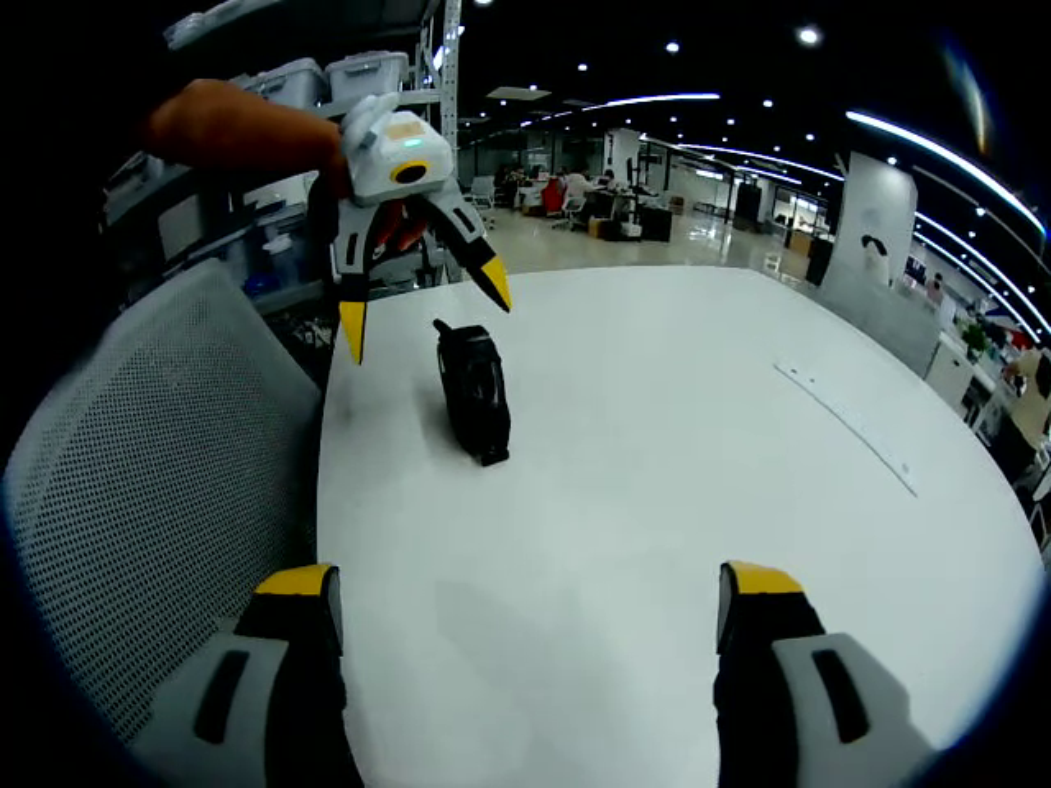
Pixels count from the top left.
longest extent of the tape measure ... 4.4 in.
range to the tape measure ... 10.2 in.
